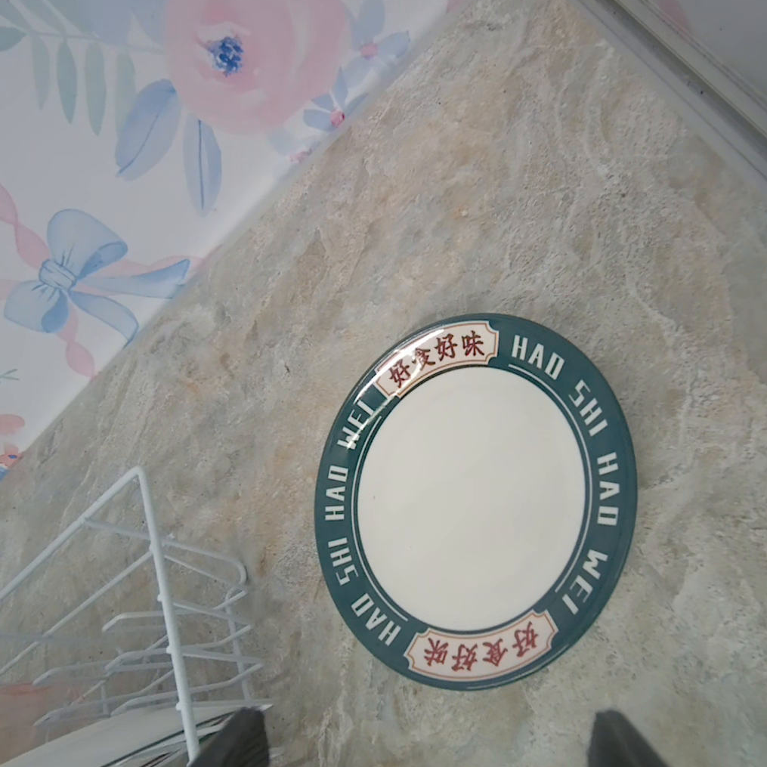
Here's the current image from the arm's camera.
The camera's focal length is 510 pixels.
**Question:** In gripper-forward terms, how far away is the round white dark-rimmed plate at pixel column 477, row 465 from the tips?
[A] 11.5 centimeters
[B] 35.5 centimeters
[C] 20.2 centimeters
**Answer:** C

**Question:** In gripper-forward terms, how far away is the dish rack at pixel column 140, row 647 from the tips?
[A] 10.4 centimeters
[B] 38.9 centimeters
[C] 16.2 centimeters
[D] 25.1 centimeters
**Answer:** D

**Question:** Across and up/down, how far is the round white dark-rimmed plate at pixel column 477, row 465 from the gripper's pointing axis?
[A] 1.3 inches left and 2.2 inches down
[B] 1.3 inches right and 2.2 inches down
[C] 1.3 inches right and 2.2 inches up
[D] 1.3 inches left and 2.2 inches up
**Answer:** B

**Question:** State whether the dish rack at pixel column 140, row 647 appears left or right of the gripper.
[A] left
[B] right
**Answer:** A

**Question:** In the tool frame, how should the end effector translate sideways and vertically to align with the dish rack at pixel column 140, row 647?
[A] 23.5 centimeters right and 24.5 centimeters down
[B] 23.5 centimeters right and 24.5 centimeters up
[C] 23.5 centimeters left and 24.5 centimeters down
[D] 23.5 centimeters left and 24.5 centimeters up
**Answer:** C

